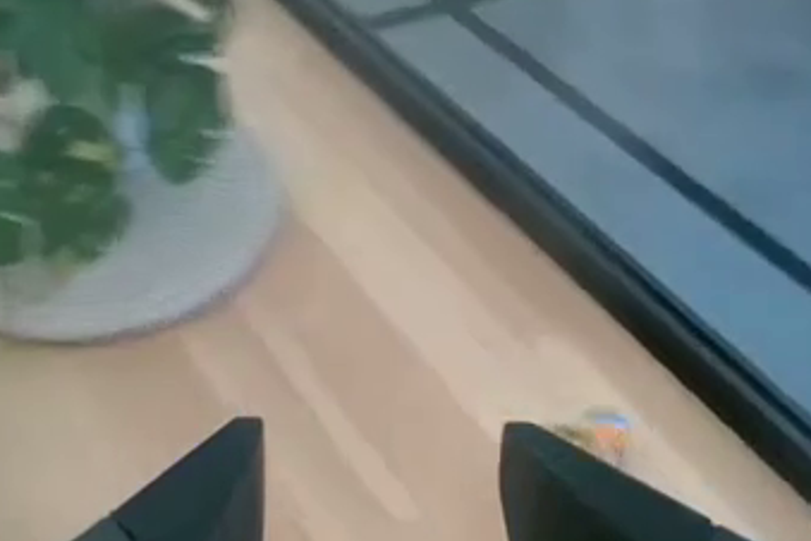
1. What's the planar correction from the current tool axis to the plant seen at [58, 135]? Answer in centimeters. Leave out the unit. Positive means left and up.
[+11.6, +2.2]
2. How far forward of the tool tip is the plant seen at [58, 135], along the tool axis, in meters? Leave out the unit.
0.239
